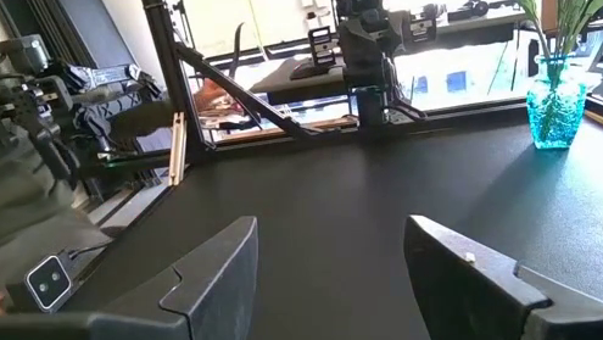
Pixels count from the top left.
How far is the point at (484, 269) from where the picture was taken?
a: 72 mm b: 50 mm
a
Which sits closer to the camera, the point at (573, 269) or the point at (52, 34), in this frame?
a: the point at (52, 34) b: the point at (573, 269)
b
Does the point at (554, 302) sit beyond the 100 mm mark from the camera?
a: Yes b: No
b
